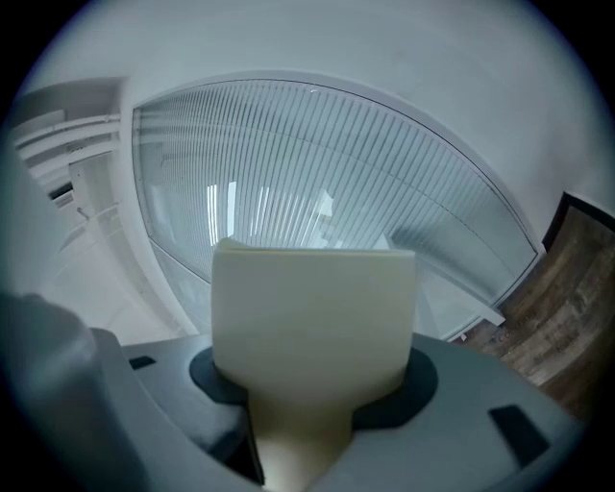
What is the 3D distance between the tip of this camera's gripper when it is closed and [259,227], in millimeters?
467

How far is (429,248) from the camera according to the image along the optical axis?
0.378 m

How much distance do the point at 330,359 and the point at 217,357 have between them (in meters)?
0.065

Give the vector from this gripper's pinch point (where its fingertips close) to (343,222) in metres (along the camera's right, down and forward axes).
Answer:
(0.110, -0.126, 0.316)

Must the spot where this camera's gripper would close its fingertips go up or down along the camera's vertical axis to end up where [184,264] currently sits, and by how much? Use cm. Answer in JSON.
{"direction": "down", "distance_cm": 8.2}

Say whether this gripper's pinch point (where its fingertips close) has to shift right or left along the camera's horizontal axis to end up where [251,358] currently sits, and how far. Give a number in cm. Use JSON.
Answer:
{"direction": "left", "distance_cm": 2.5}

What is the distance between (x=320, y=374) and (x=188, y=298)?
185.4 cm

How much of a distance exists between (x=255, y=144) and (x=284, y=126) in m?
0.109

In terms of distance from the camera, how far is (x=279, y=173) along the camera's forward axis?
1.311ft

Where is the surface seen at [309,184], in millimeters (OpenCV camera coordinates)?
(3, -176, 393)

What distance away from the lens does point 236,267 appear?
6.8 centimetres

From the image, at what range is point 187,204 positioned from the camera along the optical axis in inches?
22.89

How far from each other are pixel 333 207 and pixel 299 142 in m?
0.202

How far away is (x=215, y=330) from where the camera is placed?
0.066 m

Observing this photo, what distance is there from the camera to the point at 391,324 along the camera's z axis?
0.225ft

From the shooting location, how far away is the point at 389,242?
346 millimetres

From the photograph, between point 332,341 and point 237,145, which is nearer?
point 332,341

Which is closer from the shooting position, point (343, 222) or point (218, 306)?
point (218, 306)

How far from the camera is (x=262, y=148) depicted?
370 mm

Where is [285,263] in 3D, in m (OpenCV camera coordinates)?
(-0.011, 0.008, 0.070)

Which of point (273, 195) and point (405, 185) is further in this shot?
point (273, 195)

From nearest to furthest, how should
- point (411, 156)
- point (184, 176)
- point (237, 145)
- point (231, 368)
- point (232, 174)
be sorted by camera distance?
point (231, 368) < point (411, 156) < point (237, 145) < point (232, 174) < point (184, 176)

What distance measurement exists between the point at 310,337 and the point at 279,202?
1.435 feet

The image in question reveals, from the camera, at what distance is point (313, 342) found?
0.067 meters

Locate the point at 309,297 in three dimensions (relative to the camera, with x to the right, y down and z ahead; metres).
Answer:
(0.001, 0.025, 0.069)

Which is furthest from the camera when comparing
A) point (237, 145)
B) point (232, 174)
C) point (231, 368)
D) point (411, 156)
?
point (232, 174)

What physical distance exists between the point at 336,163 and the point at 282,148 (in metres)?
0.157
